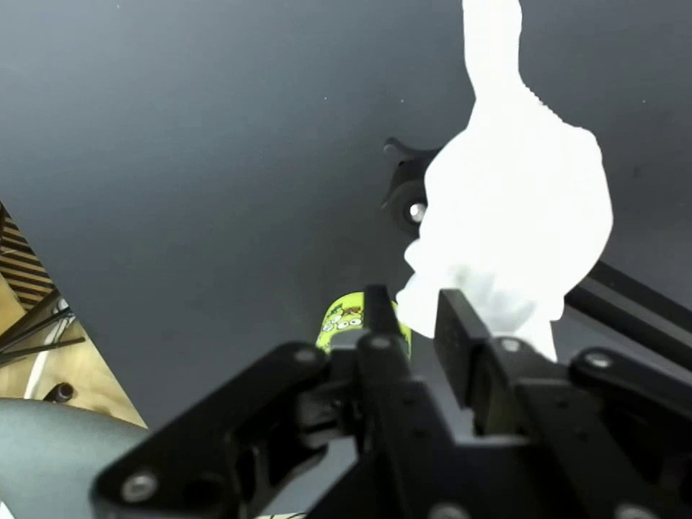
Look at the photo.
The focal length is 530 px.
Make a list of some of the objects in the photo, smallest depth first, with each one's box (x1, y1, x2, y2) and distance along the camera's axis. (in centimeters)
1. white cloth: [396, 0, 612, 360], 17.3 cm
2. black metal clamp: [382, 138, 441, 238], 19.6 cm

